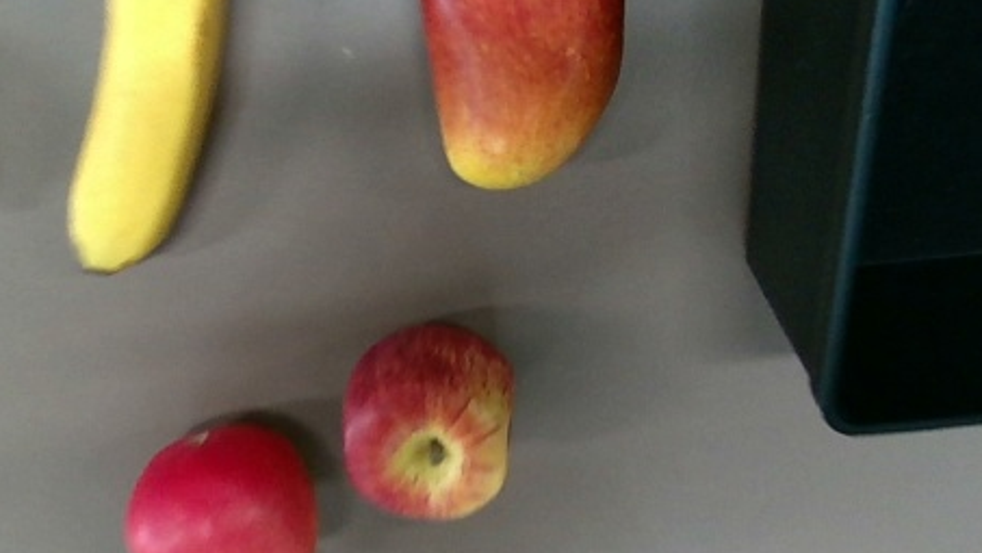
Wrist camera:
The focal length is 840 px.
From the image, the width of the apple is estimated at 6.1 centimeters.
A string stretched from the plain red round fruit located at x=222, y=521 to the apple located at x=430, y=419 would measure 9.4 centimeters.
